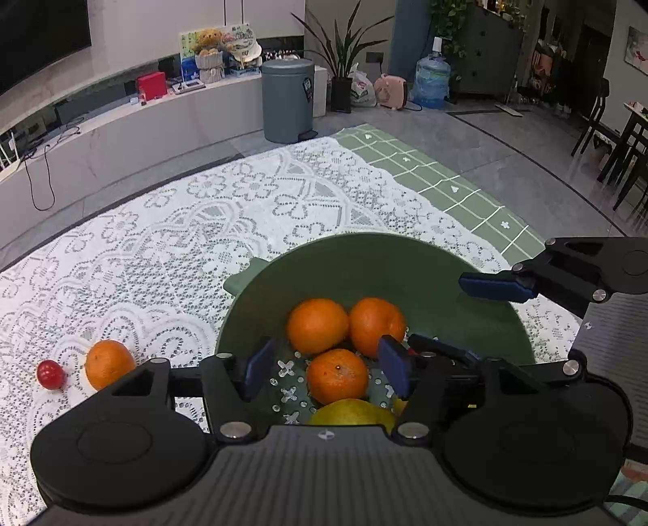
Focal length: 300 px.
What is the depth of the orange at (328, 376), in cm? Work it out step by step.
Actual size ~ 4.3 cm
Edge pixels: (306, 381), (367, 369)
Size in the image = sqrt((367 - 306)**2 + (381 - 369)**2) = 62 px
Depth = focal length * actual size / size in the image = 300 * 4.3 / 62 = 20.8 cm
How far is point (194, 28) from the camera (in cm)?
106.0
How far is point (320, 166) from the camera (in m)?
0.444
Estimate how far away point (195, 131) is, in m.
1.261
